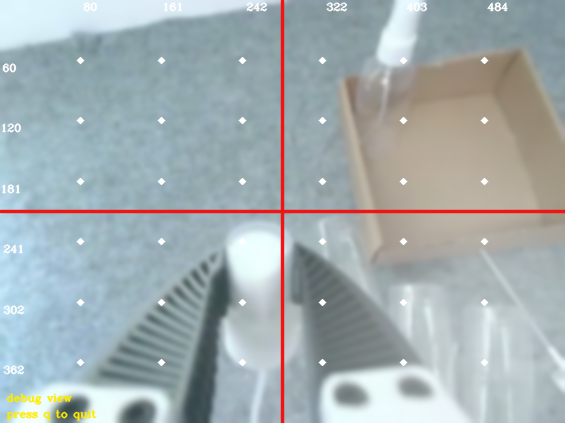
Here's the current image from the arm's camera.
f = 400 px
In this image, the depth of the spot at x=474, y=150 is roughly 359 mm.
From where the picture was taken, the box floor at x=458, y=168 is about 353 mm away.
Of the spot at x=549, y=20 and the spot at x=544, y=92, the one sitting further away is the spot at x=549, y=20.
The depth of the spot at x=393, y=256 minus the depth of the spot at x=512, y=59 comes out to -50 mm.
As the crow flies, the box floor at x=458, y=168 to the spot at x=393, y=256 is 117 mm.
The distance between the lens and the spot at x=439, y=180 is 350 mm.
